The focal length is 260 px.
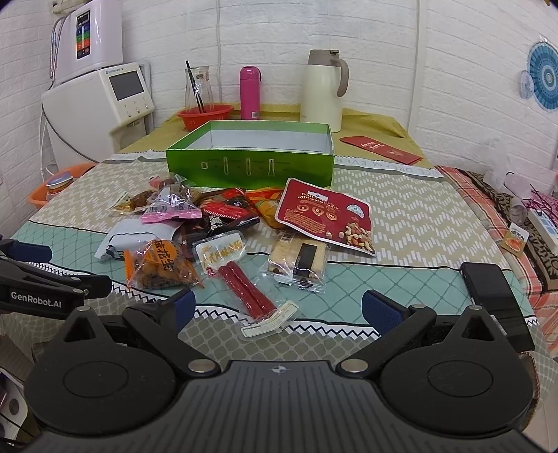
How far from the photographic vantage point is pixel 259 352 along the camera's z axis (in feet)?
0.632

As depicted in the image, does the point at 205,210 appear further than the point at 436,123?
No

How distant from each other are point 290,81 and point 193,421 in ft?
2.943

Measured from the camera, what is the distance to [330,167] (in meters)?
0.376

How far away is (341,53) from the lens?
0.687 m

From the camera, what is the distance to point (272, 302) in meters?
0.235

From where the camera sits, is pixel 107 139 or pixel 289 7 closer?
pixel 289 7

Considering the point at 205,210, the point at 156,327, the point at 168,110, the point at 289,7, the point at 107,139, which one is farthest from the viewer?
the point at 168,110

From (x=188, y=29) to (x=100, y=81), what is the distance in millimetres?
350

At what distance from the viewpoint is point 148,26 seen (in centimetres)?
66.3

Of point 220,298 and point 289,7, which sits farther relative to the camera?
point 289,7

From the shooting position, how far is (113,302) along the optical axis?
22.3 centimetres

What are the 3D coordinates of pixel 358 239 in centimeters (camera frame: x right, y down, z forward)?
(9.1, 1.5, 29.5)

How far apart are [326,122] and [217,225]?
564 mm

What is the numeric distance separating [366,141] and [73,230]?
70.3 centimetres

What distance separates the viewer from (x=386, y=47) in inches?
25.34

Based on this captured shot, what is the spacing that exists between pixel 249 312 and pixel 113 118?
794 mm

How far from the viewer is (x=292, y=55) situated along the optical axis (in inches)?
28.06

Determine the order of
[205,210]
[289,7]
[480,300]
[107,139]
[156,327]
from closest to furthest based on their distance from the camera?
[156,327] < [480,300] < [205,210] < [289,7] < [107,139]

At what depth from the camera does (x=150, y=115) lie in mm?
866

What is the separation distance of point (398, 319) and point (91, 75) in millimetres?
965

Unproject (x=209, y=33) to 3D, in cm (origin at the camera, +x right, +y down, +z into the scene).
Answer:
(-24.3, -66.1, 68.8)

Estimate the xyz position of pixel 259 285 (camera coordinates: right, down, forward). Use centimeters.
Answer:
(-2.0, 5.7, 25.0)
